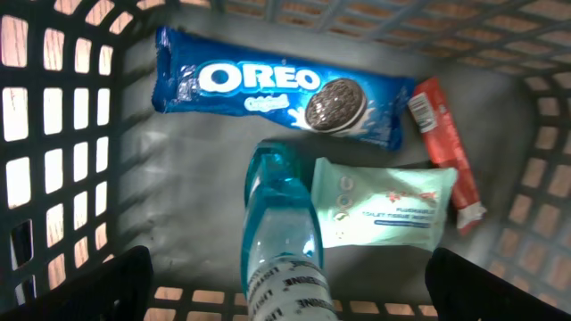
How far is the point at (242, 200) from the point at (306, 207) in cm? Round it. 13
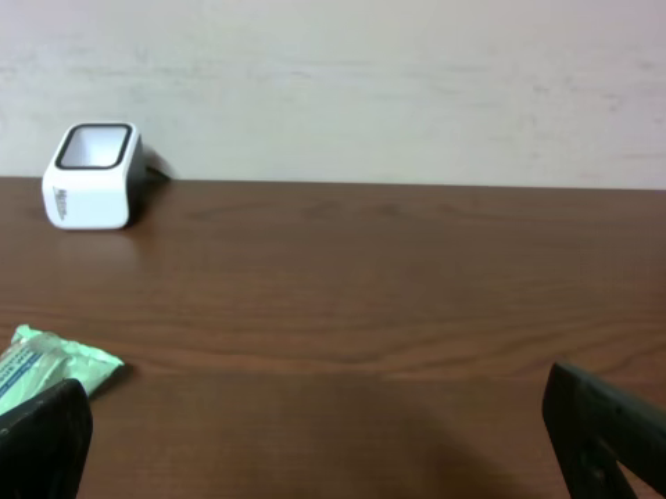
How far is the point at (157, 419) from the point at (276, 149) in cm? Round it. 39
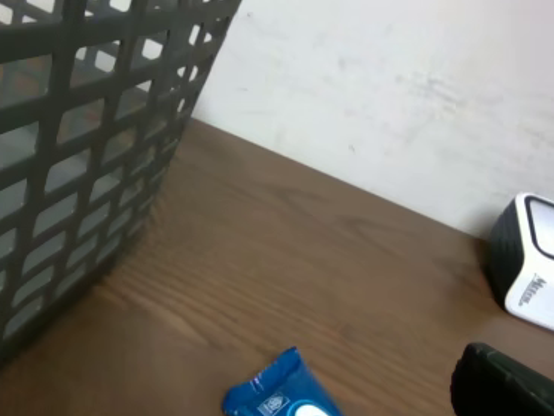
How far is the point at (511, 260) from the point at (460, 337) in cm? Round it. 12
